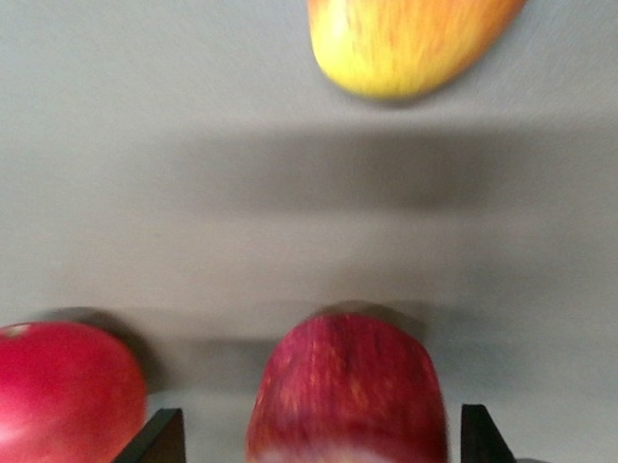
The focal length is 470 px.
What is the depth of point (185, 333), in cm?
20.3
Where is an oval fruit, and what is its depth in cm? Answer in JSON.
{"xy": [406, 14], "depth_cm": 10.5}
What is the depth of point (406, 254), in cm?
17.8
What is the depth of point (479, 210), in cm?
16.9
